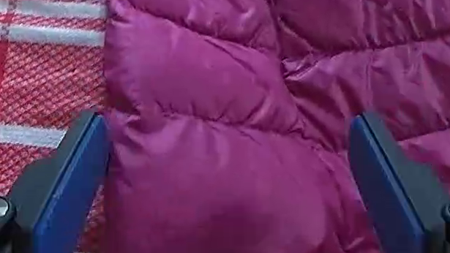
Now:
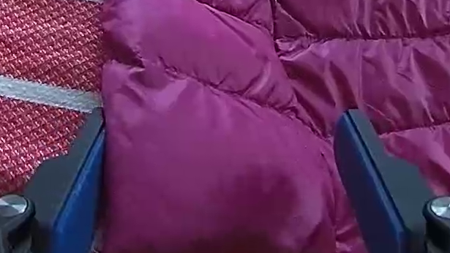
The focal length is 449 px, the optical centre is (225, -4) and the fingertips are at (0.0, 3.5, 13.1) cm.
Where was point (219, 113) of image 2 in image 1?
[217, 147]
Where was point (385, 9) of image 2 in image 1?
[392, 15]
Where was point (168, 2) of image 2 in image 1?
[166, 42]
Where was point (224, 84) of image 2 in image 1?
[224, 117]
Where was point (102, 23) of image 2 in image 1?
[105, 70]
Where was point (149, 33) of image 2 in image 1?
[146, 78]
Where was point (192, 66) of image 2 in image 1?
[190, 104]
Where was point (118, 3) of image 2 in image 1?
[117, 52]
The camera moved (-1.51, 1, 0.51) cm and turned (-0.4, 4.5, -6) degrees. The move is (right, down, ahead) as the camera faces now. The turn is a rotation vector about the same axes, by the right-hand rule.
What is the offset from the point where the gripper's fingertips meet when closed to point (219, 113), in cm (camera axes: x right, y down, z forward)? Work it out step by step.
Match in image 1: (217, 147)
Lens distortion: small
With the camera's turn undone = (217, 147) rotated by (0.4, -4.5, 6) degrees = (166, 141)
Disparity in x = 166 − 219 = -53 px
Pixels from centre = 166 − 225 = -59 px
Depth = (focal length × move right − pixels from centre × move ahead) / disparity = (449 × (-1.51) − (-59) × 0.51) / (-53) = (-677.99 − (-30.09)) / (-53) = -647.9 / (-53) = 12.2 cm
Right of the camera = (x − centre x) × depth / focal length = (219 − 225) × 12.2 / 449 = -0.2 cm
Down from the camera = (y − centre y) × depth / focal length = (113 − (-4)) × 12.2 / 449 = 3.2 cm
Offset = (right, down, depth) − fingertips = (-0.2, 3.2, 12.2) − (0.0, 3.5, 13.1) = (-0.2, -0.3, -0.9) cm
If I closed now, would that point be between the fingertips? yes
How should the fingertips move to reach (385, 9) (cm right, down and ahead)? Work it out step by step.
Match in image 1: (392, 15)
Lens distortion: small
With the camera's turn undone = (392, 15) rotated by (0.4, -4.5, 6) degrees = (350, 27)
Disparity in x = 350 − 385 = -35 px
Pixels from centre = 350 − 225 = 125 px
Depth = (focal length × move right − pixels from centre × move ahead) / disparity = (449 × (-1.51) − 125 × 0.51) / (-35) = (-677.99 − 63.75) / (-35) = -741.74 / (-35) = 21.2 cm
Right of the camera ≈ 7.9 cm
Down from the camera ≈ 0.6 cm
Offset = (right, down, depth) − fingertips = (7.9, 0.6, 21.2) − (0.0, 3.5, 13.1) = (7.9, -2.9, 8.1) cm
If I closed now, would that point be between the fingertips? no
